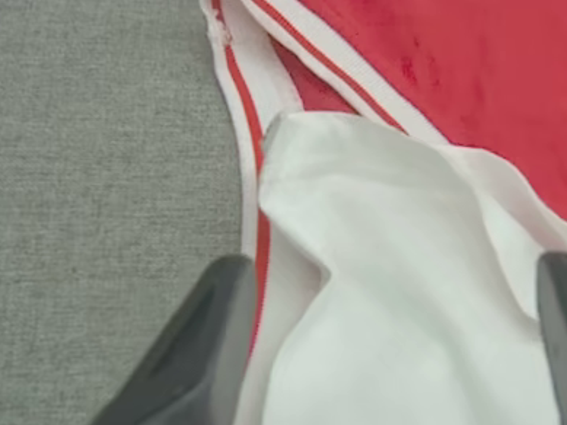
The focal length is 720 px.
The point at (338,25) to the point at (566,281), how far? Use inches. Reply in plain English.
Around 6.2 in, point to point.
What's the z-distance of the point at (338,25) from the camera? Use inches. Reply in plain English.
About 9.0 in from the camera.
depth from camera for the point at (197,76)
Use inches. Reply in plain English.
9.1 in.
Please compute the straight-line distance between the point at (325,157) and the point at (432,35). Use inches. Reply in plain English.
Around 3.1 in, point to point.
Where along the depth axis is the point at (507,248), counting from the camera? Use inches. Reply in plain English.
Roughly 6.8 in from the viewpoint.
